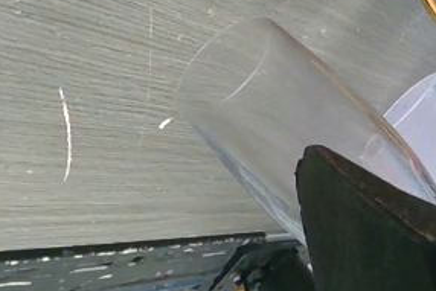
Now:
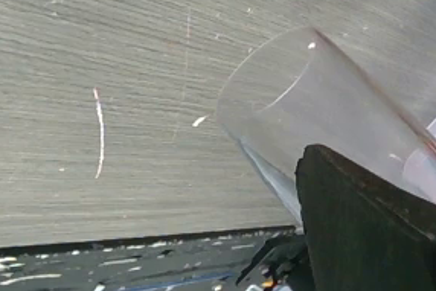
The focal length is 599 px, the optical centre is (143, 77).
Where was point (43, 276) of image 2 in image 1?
[13, 284]
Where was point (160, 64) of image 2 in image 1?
[125, 65]
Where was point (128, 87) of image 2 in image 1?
[94, 87]
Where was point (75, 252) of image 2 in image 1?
[45, 258]
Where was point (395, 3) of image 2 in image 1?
[351, 7]
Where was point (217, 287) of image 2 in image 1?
out of view
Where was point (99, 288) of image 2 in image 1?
out of view
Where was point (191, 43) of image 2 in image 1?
[154, 43]
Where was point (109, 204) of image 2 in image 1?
[77, 209]
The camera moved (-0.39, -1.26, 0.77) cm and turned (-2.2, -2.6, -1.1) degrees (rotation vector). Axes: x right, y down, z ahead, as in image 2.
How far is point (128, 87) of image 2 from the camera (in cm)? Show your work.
Match in image 1: (94, 87)
Lens distortion: small
Without the rotation = (94, 87) rotated by (2.2, 2.6, 1.1) degrees = (121, 63)
Disparity in y = 63 − 87 = -24 px
Pixels from centre = 63 − 77 = -14 px
Depth = (focal length × move down − pixels from centre × move ahead) / disparity = (599 × (-1.26) − (-14) × 0.77) / (-24) = (-754.74 − (-10.78)) / (-24) = -743.96 / (-24) = 31.0 cm
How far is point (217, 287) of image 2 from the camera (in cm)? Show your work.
Match in image 1: out of view, so can't triangulate
Depth ≈ 60.2 cm
